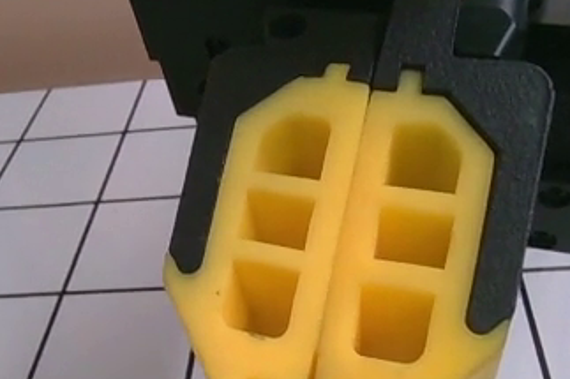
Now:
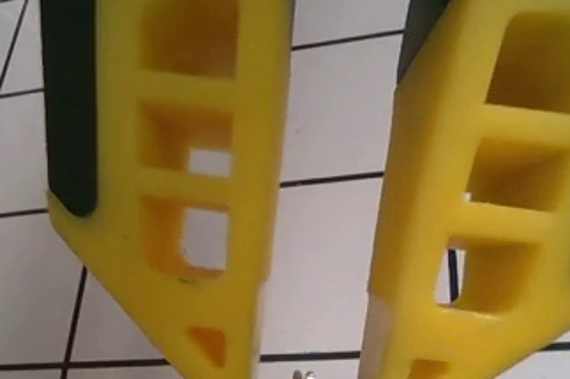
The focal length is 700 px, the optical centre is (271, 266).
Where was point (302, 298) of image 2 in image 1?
out of view
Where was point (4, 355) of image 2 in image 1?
out of view
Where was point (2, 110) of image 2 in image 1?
out of view
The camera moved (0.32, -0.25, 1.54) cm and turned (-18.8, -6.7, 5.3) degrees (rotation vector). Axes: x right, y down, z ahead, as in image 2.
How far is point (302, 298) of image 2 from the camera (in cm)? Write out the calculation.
Match in image 1: out of view, so can't triangulate
Depth ≈ 34.6 cm
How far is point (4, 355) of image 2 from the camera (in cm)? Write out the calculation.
Match in image 1: out of view, so can't triangulate
Depth ≈ 38.0 cm
